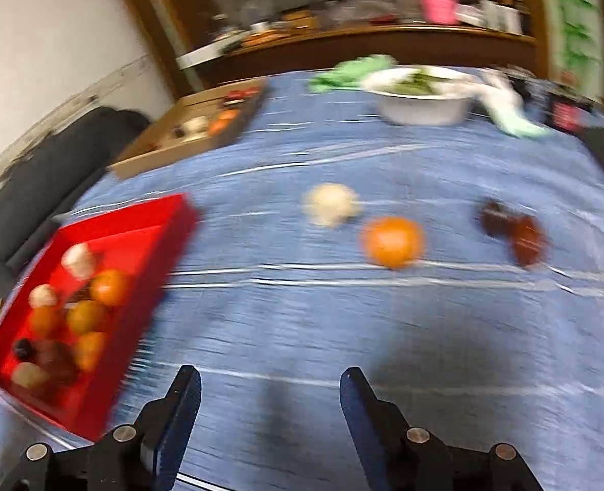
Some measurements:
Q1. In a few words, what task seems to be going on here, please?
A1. Sorting produce into trays

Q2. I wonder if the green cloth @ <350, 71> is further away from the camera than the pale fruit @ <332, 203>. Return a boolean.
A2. true

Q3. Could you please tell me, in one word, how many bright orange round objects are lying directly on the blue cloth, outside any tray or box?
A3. One

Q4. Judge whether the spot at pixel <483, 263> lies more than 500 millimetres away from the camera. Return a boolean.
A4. false

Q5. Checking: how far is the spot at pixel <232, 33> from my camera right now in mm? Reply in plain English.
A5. The spot at pixel <232, 33> appears at a camera distance of 997 millimetres.

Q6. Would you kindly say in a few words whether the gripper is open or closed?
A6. The gripper is open

